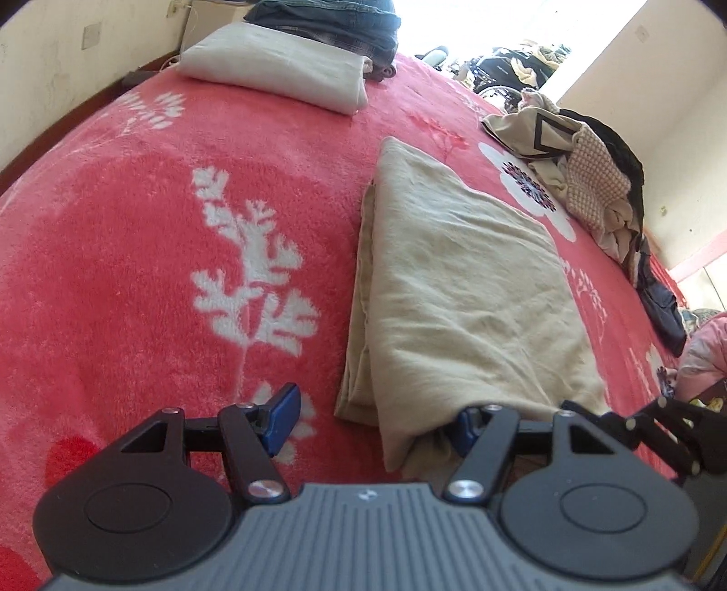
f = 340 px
[request] Which one is closer to the lens, the point at (483, 327) or the point at (520, 163), in this image?
[reply] Looks like the point at (483, 327).
[request] How far is the point at (136, 78) from where the picture was taken?
[reply] Looks like 83.2 centimeters.
[request] Which has the larger depth value, the point at (579, 172) or the point at (435, 363)?
[reply] That's the point at (579, 172).
[request] Depth estimate for the point at (594, 292), please.
[reply] 42.5 centimeters from the camera.
[request] Kindly provide the distance between the point at (435, 363) and the point at (520, 163).
[reply] Close to 64.6 centimeters.
[request] how far is it the point at (579, 172) to the point at (649, 354)
[reply] About 40.5 centimeters, straight-line.
[request] Can you tell if the point at (649, 354) is more than 30 centimeters away from the camera? True or false?
[reply] true
